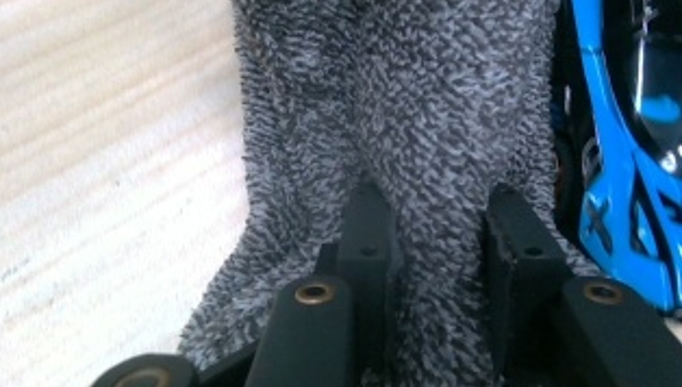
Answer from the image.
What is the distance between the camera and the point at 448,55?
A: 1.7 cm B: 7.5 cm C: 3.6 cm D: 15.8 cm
B
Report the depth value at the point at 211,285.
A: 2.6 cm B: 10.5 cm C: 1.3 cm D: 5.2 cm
B
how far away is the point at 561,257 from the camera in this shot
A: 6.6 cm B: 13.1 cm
A
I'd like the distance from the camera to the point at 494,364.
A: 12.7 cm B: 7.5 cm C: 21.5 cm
B
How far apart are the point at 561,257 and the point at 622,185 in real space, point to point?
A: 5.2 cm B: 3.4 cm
A
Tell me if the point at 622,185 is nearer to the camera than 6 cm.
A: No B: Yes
A
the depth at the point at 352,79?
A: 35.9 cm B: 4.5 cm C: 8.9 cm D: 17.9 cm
C
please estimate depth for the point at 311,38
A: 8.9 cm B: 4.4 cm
A
